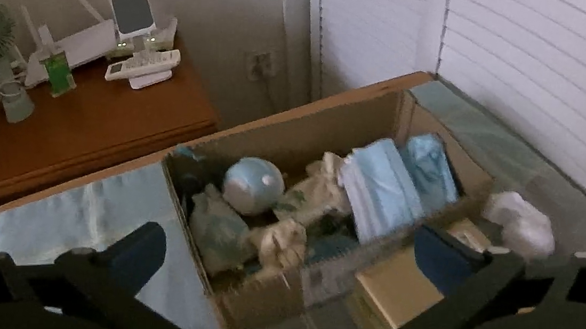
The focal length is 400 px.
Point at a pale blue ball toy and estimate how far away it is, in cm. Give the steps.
Location: (253, 185)
Edge pixels: (232, 206), (274, 164)
Apparent size = √((274 - 232)² + (206 - 164)²) = 59 px
Actual size ≈ 4.7 cm
Depth = focal length · actual size / apparent size = 400 · 4.7 / 59 = 31.9 cm
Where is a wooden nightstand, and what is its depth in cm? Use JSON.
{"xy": [81, 138], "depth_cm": 52.7}
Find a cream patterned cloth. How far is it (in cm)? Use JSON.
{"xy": [281, 238], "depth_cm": 25.4}
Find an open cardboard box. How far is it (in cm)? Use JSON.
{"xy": [241, 299], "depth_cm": 21.8}
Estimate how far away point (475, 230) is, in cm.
24.7
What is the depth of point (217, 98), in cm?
102.6
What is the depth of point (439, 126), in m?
0.324
